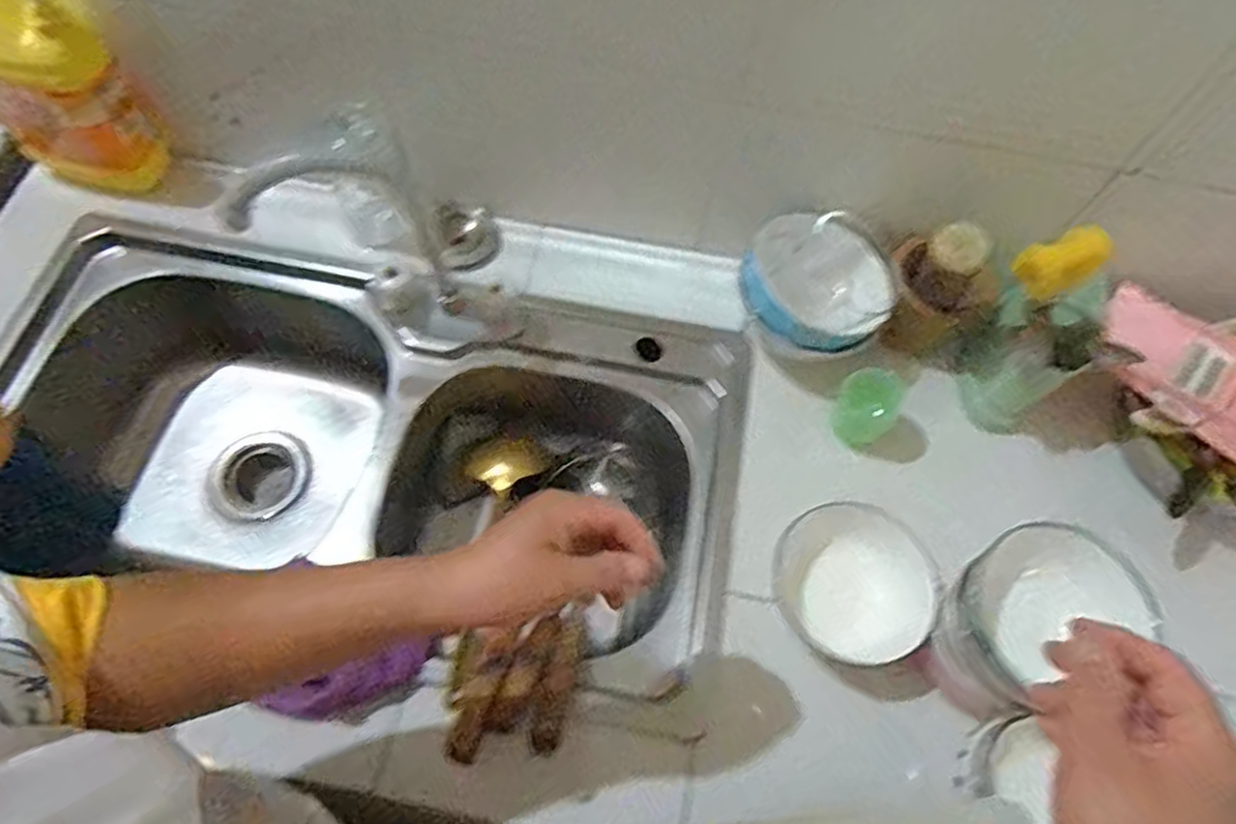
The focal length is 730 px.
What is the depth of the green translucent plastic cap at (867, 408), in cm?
69.6
